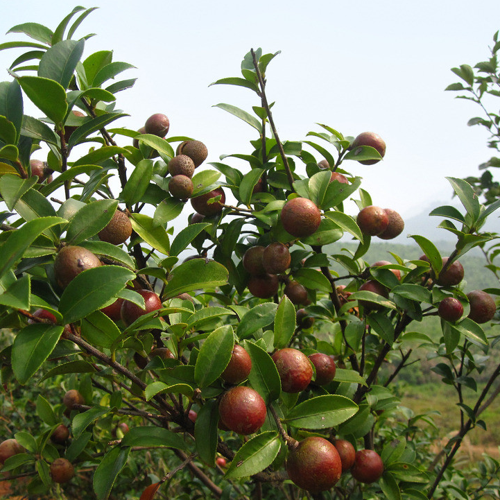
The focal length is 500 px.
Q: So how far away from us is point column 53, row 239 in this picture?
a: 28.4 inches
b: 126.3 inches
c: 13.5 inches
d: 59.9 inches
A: c
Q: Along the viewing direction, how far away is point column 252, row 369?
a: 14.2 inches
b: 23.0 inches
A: a
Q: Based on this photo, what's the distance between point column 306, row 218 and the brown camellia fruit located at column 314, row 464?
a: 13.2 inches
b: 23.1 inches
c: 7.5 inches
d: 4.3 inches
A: c
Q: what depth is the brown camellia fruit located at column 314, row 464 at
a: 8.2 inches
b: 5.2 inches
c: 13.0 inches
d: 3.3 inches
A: c
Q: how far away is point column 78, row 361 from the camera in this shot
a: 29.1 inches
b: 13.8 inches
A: b
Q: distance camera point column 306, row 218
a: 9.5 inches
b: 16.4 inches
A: b
